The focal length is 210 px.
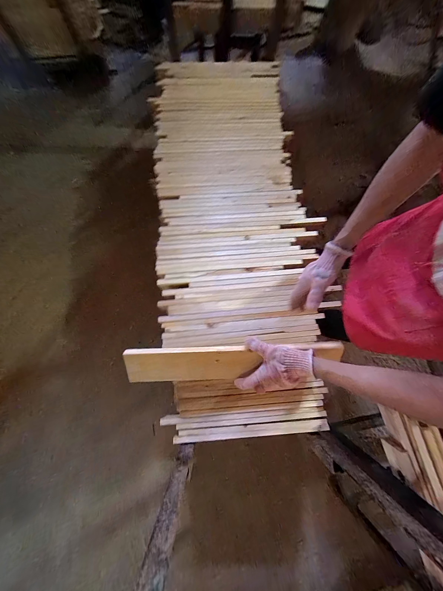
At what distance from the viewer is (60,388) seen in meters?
1.001

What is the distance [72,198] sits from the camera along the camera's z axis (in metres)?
1.118

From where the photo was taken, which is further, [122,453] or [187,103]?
[122,453]

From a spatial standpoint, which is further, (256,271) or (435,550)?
(256,271)

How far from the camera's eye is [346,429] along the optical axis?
898 millimetres

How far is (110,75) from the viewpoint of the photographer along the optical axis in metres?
1.047

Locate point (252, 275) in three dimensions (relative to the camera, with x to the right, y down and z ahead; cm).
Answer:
(10.2, -6.6, 69.8)

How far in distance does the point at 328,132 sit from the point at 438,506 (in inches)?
61.73

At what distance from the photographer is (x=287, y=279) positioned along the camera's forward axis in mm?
696

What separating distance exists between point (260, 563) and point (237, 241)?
135.9 centimetres

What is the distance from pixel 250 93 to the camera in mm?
859

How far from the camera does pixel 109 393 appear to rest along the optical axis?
1.033m

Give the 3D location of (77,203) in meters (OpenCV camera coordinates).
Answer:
(-0.770, -0.492, 1.124)

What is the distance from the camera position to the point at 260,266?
70.8 cm

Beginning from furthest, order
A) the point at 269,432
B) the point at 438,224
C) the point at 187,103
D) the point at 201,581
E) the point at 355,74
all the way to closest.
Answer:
the point at 355,74
the point at 201,581
the point at 187,103
the point at 269,432
the point at 438,224

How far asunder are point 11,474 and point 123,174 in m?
1.499

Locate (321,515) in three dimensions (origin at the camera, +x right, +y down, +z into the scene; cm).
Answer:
(43.4, 94.9, 90.8)

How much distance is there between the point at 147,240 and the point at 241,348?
1.036m

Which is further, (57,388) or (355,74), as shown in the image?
(355,74)

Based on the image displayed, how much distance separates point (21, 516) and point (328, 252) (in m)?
1.566

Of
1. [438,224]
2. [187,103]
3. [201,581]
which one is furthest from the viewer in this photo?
[201,581]

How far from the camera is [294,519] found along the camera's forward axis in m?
0.910

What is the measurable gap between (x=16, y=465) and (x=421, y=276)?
5.399ft
